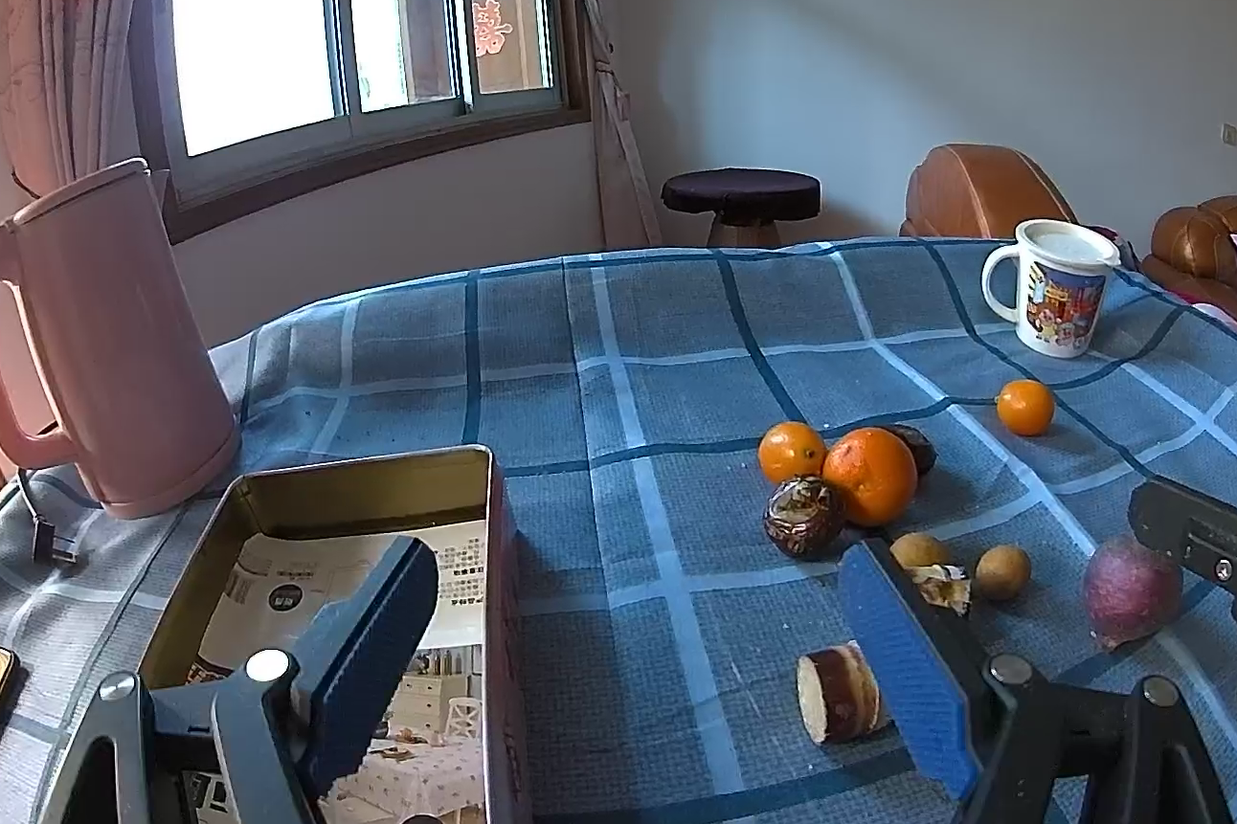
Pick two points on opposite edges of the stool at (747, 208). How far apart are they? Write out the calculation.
Physical span ≈ 57.8 cm
Endpoints: (668, 208), (820, 208)
Span in the image = 820 - 668 = 152 px
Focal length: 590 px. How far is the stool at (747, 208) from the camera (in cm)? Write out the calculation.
Distance = focal length × physical span / span in the image = 590 × 57.8 / 152 = 224.4 cm
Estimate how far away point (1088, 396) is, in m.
0.354
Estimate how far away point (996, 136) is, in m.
2.019
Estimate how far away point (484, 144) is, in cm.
174.9
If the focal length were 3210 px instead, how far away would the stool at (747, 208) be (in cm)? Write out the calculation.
Distance = focal length × physical span / span in the image = 3210 × 57.8 / 152 = 1220.6 cm
